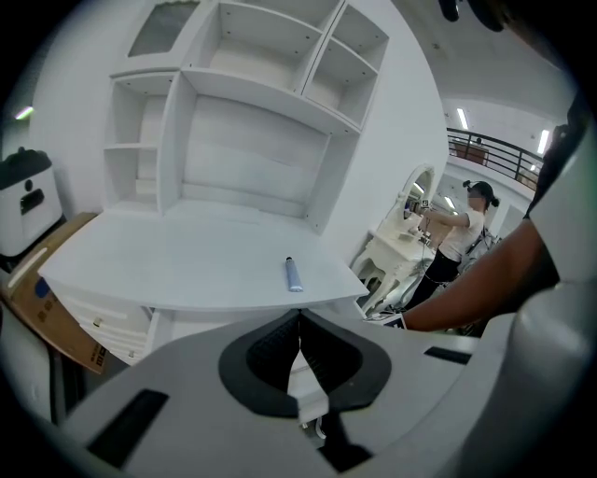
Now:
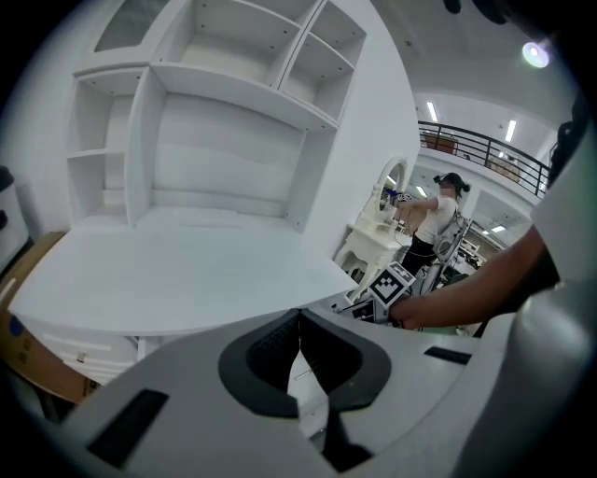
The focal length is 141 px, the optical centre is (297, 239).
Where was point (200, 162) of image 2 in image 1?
[227, 161]
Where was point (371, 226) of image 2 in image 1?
[393, 234]
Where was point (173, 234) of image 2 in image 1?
[198, 225]
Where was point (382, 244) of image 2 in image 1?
[403, 254]
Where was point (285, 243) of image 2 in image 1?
[302, 243]
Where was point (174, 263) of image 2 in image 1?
[196, 250]
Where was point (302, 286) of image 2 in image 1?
[312, 285]
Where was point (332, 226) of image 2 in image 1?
[352, 231]
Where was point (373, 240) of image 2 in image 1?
[394, 249]
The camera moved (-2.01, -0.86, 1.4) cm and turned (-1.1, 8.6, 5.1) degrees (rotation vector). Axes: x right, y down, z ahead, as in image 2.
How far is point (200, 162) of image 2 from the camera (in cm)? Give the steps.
Same point in image 1: (227, 161)
Lens distortion: too large to triangulate
Estimated depth ≈ 50.7 cm
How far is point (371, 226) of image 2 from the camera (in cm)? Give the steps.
Same point in image 1: (393, 234)
Lens distortion: too large to triangulate
Estimated depth ≈ 127.8 cm
